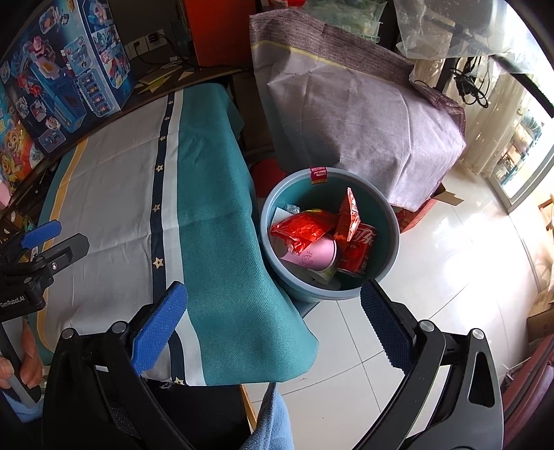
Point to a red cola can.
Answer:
[360, 249]

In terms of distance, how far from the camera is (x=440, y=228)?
77.8 centimetres

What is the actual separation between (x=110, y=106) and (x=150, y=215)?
1.581ft

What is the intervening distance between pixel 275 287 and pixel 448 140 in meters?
0.567

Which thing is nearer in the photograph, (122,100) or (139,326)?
(139,326)

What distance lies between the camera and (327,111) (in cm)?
40.3

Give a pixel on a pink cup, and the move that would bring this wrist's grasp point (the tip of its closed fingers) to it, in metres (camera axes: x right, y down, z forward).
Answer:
(311, 256), offset (0.059, 0.016, 0.203)

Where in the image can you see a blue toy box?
(69, 76)

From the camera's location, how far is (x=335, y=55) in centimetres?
45.3

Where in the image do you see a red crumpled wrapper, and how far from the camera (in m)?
(301, 228), 0.311 m

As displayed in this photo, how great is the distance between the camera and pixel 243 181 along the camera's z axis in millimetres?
343

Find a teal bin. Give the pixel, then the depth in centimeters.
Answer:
[387,221], 33.8 centimeters

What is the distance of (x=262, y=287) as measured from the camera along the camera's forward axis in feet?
0.782

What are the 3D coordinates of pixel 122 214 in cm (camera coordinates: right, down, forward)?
(-25.6, -1.5, 29.5)

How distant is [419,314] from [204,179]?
0.830m

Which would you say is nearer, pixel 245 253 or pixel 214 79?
pixel 245 253

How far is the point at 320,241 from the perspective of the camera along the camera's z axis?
33.7cm

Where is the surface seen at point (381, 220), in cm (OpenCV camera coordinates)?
(19.6, -0.5, 35.3)

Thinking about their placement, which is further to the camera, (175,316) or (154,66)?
(154,66)

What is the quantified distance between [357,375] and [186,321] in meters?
0.630

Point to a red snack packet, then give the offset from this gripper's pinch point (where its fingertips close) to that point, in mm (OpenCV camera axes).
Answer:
(349, 214), offset (115, -49, 181)

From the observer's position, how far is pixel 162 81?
51.7cm

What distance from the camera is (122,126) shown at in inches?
17.35
